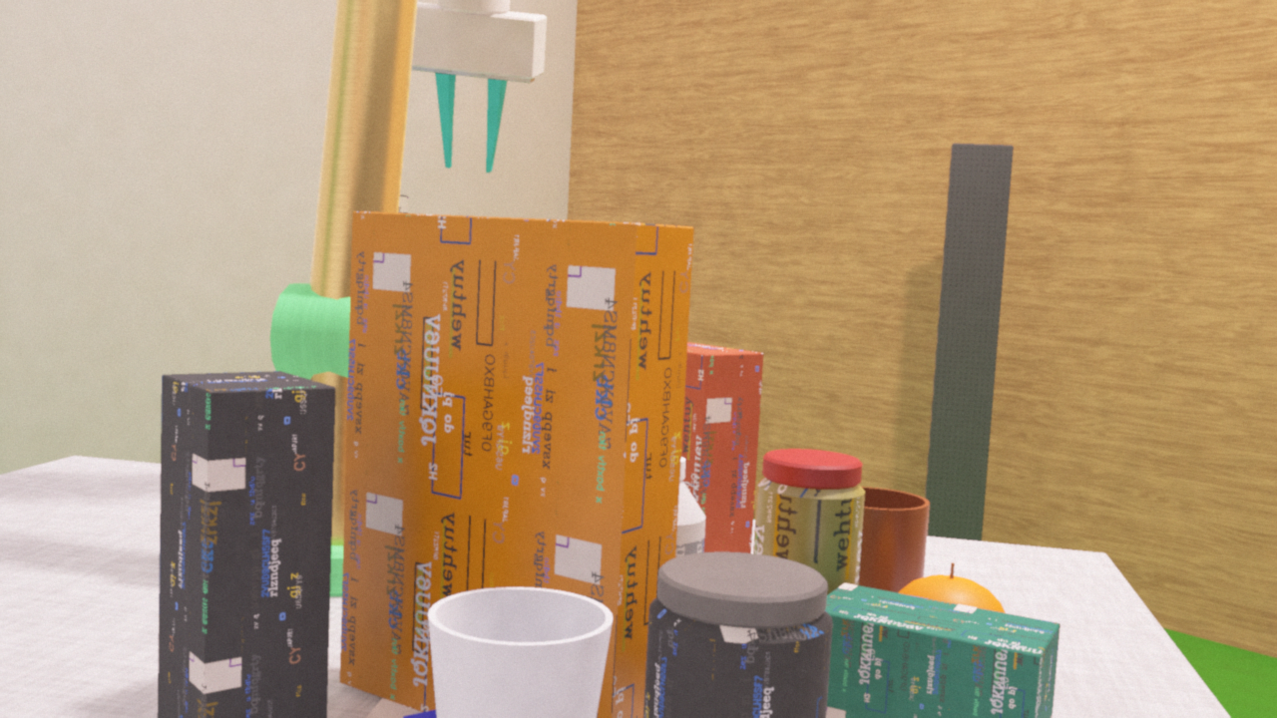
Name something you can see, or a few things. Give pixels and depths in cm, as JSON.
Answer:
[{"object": "jar", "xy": [737, 639], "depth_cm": 54.3}]

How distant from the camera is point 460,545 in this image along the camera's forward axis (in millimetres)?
674

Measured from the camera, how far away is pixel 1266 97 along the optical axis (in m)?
2.90

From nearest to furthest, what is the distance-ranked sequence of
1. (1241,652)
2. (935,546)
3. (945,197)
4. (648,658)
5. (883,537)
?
(648,658) → (883,537) → (935,546) → (1241,652) → (945,197)

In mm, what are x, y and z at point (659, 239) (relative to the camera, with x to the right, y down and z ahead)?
(11, -61, 615)

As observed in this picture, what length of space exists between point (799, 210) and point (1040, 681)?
3380mm

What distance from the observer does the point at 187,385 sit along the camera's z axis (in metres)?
0.60

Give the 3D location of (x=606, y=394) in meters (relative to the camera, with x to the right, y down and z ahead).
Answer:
(-0.017, 0.018, 0.612)

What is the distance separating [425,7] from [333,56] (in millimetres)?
236

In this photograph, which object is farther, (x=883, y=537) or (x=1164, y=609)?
(x=1164, y=609)

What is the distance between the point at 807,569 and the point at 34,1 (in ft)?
11.41

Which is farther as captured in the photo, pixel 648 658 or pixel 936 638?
pixel 936 638

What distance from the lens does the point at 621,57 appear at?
4537 millimetres

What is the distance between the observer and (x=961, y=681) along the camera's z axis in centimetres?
65.4

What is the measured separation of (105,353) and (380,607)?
3.24m

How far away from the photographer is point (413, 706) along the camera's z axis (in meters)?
0.70

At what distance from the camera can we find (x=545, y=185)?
4.70 m

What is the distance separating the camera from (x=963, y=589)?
75.8cm
